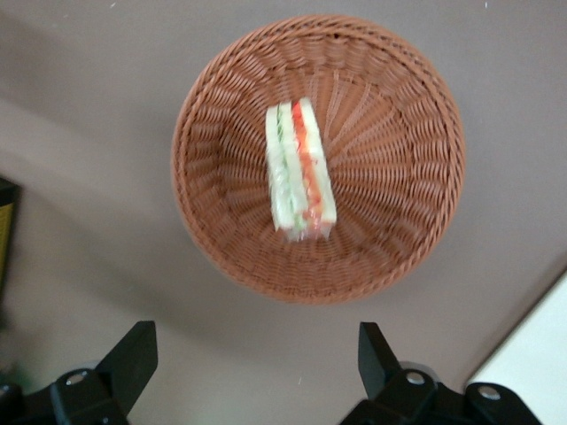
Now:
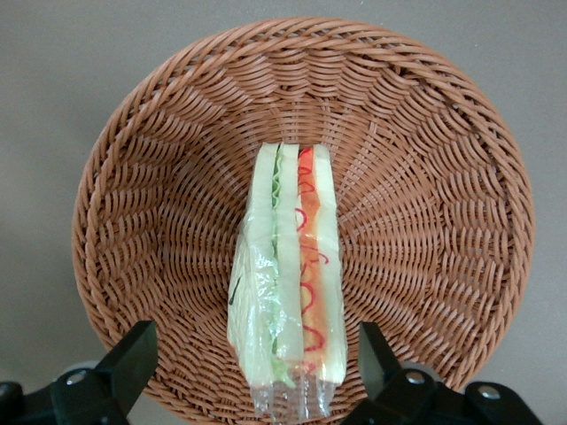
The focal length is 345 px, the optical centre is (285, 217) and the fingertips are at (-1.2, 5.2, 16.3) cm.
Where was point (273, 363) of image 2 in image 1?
[293, 216]
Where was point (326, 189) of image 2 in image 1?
[311, 124]
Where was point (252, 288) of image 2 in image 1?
[275, 183]
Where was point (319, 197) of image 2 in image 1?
[306, 129]
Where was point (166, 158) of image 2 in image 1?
[213, 136]
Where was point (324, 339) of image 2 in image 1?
[320, 199]
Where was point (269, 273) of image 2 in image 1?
[283, 174]
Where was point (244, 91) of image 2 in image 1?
[248, 79]
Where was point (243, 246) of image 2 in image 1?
[268, 169]
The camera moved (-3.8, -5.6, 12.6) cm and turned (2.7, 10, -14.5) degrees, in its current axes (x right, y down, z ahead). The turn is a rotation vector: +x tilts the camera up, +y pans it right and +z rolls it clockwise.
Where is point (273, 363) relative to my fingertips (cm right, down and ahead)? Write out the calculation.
Same point in image 1: (293, 216)
Lens distortion: small
With the camera's turn undone = (293, 216) rotated by (-2.7, -10, 14.5) degrees = (231, 227)
Shift in y = 227 - 363 = -136 px
Pixels from centre = 227 - 217 = 10 px
Depth = (focal length * move down - pixels from centre * move ahead) / shift = (345 * (-5.6) - 10 * 12.6) / (-136) = (-1932 - 126) / (-136) = -2058 / (-136) = 15.1 cm
Right of the camera = (x - centre x) * depth / focal length = (273 - 285) * 15.1 / 345 = -0.5 cm
Down from the camera = (y - centre y) * depth / focal length = (363 - 217) * 15.1 / 345 = 6.4 cm
From the fingertips = (right, down, depth) - fingertips = (-0.5, 6.4, 15.1) - (-1.2, 5.2, 16.3) = (0.7, 1.2, -1.2) cm
Is that point where the fingertips would close? yes
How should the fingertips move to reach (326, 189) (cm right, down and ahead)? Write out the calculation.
Same point in image 1: (311, 124)
Lens distortion: small
With the camera's turn undone = (311, 124) rotated by (-2.7, -10, 14.5) degrees = (271, 143)
Shift in x = 271 - 326 = -55 px
Pixels from centre = 271 - 285 = -14 px
Depth = (focal length * move right - pixels from centre * move ahead) / shift = (345 * (-3.8) - (-14) * 12.6) / (-55) = (-1311 - (-176.4)) / (-55) = -1134.6 / (-55) = 20.6 cm
Right of the camera = (x - centre x) * depth / focal length = (326 - 285) * 20.6 / 345 = 2.4 cm
Down from the camera = (y - centre y) * depth / focal length = (189 - 217) * 20.6 / 345 = -1.7 cm
From the fingertips = (right, down, depth) - fingertips = (2.4, -1.7, 20.6) - (-1.2, 5.2, 16.3) = (3.6, -6.9, 4.3) cm
Is that point where the fingertips would close? no
